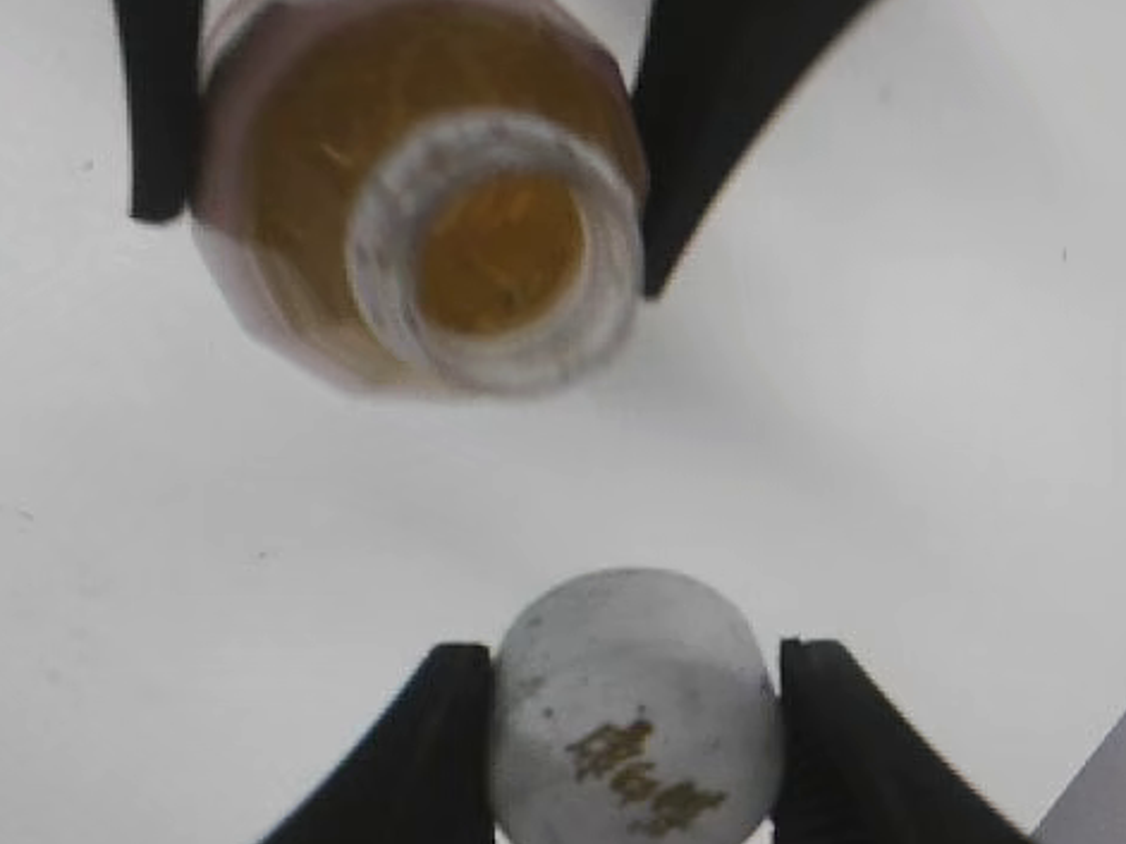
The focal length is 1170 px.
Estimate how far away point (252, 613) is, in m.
0.35
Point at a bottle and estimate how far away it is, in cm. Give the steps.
Location: (350, 72)
Edge pixels: (199, 176), (646, 176)
Span in the image = 646 - 199 = 447 px
Real span ≈ 5.6 cm
Depth = focal length * real span / span in the image = 1170 * 5.6 / 447 = 14.7 cm
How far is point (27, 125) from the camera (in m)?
0.28
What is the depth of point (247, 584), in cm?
34.5
